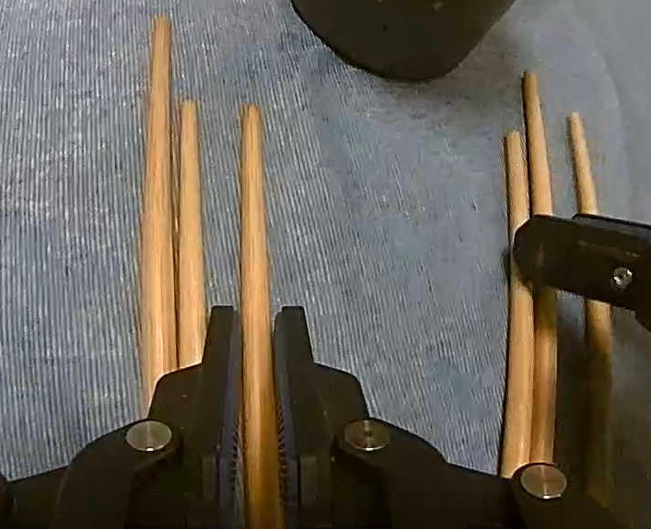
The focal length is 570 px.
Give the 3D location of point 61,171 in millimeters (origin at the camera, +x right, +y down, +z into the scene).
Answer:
(-68, -23, 133)

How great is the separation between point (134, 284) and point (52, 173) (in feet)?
0.121

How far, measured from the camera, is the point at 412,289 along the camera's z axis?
0.514ft

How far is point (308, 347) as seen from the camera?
112mm

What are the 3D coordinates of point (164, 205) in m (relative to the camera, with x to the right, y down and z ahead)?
(-0.040, -0.014, 0.138)

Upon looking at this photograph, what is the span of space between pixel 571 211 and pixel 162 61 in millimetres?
148

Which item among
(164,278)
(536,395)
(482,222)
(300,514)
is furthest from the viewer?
(482,222)

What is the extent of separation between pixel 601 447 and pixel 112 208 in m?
0.158

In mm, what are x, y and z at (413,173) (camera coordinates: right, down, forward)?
(27, -27, 171)

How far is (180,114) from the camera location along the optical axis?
0.150m

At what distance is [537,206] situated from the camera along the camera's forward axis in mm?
180

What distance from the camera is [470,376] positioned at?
6.05 inches

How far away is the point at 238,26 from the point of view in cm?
16.9

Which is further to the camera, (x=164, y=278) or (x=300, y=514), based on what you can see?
(x=164, y=278)

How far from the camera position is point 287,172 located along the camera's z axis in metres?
0.156

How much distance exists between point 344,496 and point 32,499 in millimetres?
44

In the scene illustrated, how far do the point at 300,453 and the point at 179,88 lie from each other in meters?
0.113

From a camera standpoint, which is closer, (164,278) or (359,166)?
(164,278)

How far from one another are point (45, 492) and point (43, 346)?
0.056 metres

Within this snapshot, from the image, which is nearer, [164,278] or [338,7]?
[164,278]

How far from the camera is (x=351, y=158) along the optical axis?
16.5 centimetres

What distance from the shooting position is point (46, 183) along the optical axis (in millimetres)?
131

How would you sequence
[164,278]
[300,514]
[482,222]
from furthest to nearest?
[482,222], [164,278], [300,514]
